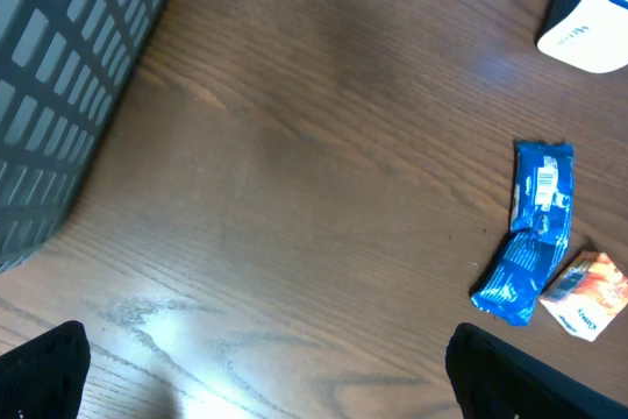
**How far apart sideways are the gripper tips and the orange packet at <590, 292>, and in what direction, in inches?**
12.5 to the right

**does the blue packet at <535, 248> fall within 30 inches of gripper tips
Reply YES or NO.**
YES

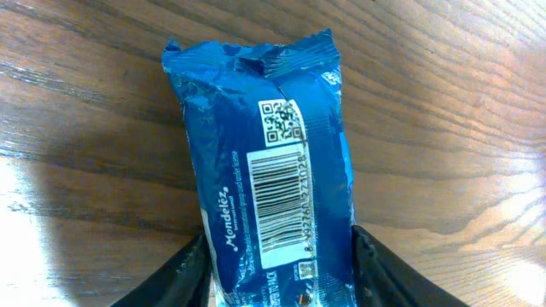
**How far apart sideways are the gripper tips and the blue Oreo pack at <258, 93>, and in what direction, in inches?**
0.1 to the left

